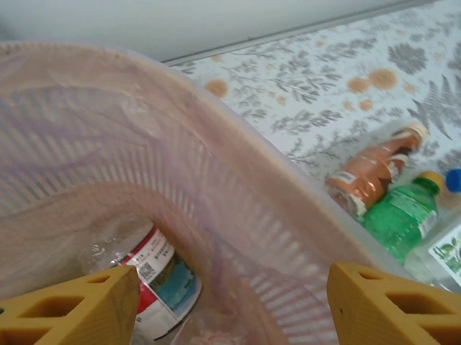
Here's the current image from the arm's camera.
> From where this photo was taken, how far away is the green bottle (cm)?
about 30.6cm
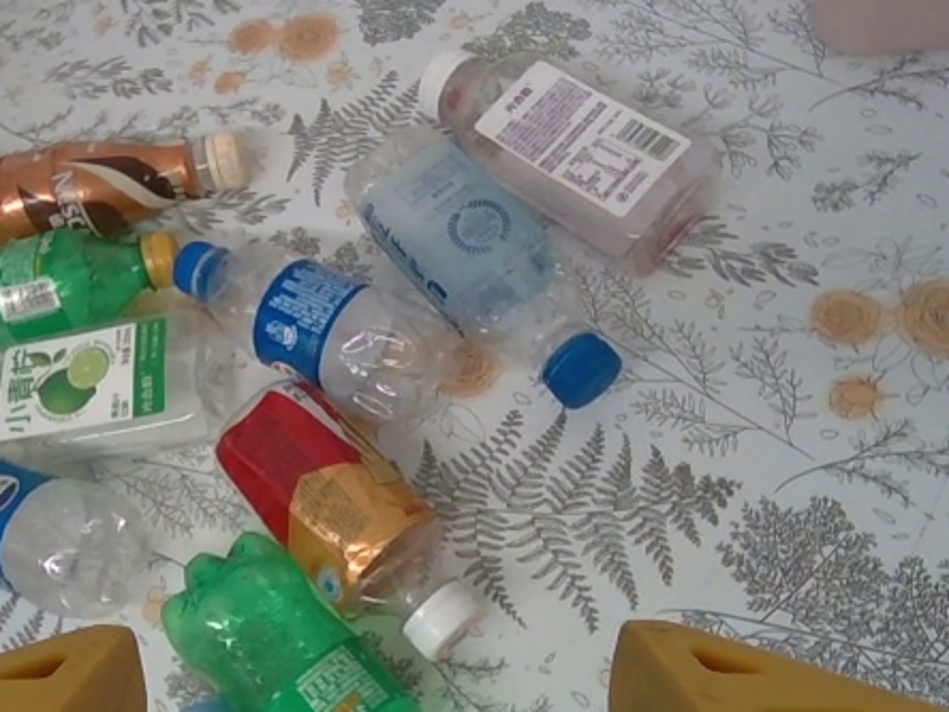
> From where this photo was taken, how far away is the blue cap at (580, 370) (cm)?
about 36.0cm
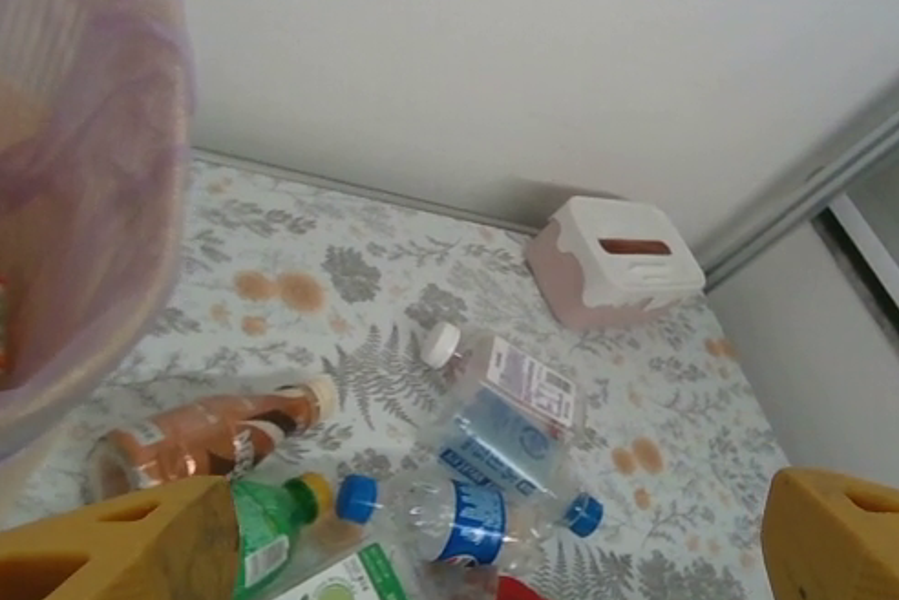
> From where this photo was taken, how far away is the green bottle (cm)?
about 42.0cm
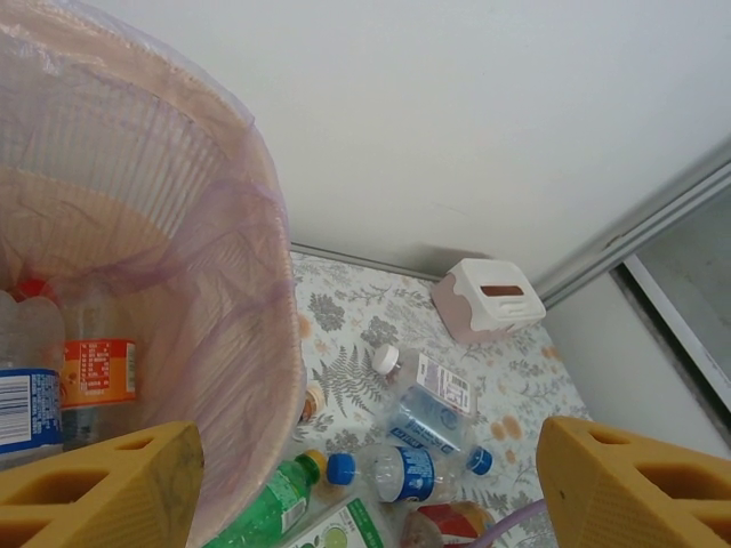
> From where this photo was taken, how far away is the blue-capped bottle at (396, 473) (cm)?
about 47.2cm
